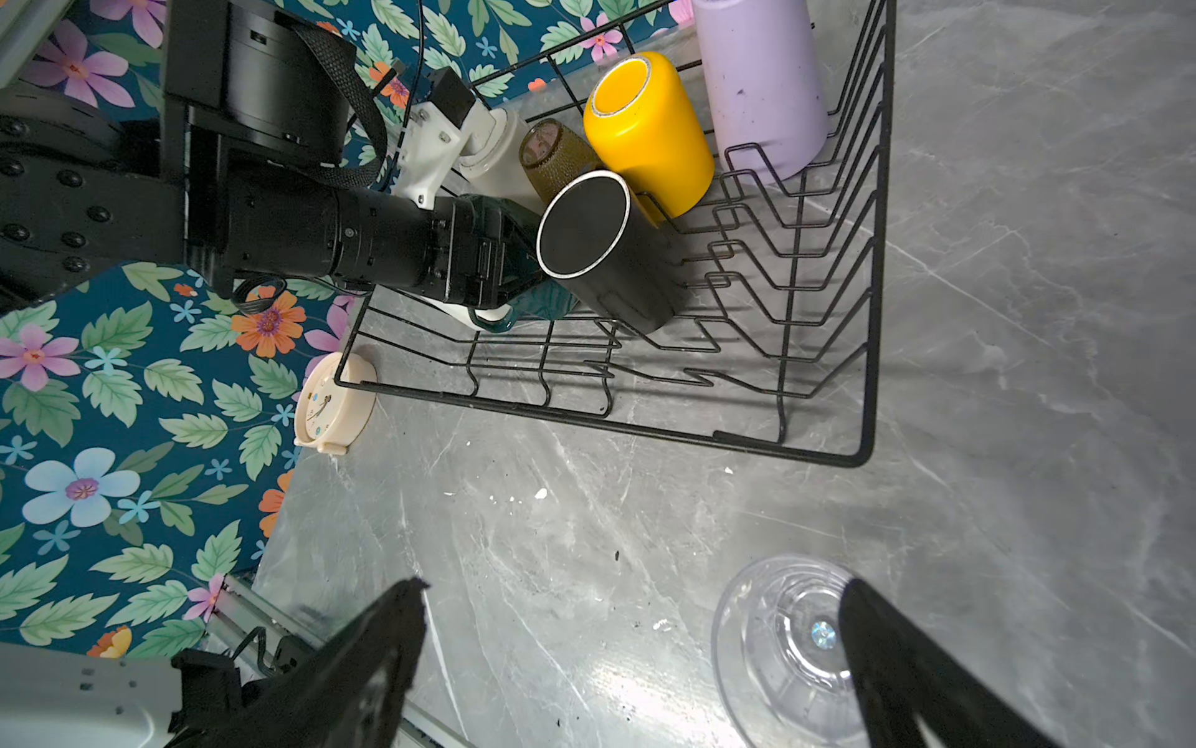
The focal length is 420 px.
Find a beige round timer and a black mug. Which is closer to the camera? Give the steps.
Beige round timer: at (334, 409), depth ≈ 55.6 cm
Black mug: at (600, 245), depth ≈ 27.5 cm
Comparison: 27.5 < 55.6
Closer: black mug
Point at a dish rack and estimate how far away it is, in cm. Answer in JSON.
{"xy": [757, 375], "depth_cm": 32.3}
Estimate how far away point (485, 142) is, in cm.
42.2
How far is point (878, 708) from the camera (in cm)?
8.0
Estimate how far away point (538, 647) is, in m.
0.341
